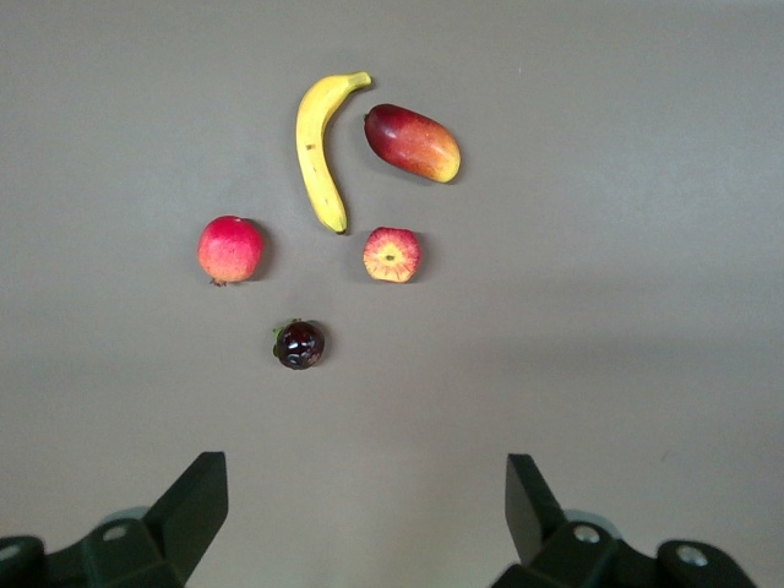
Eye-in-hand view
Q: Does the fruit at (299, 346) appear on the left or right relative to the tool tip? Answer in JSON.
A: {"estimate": "left"}
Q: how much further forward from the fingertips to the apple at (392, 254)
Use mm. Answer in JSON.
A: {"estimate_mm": 387}
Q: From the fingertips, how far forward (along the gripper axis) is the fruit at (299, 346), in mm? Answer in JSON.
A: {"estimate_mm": 414}
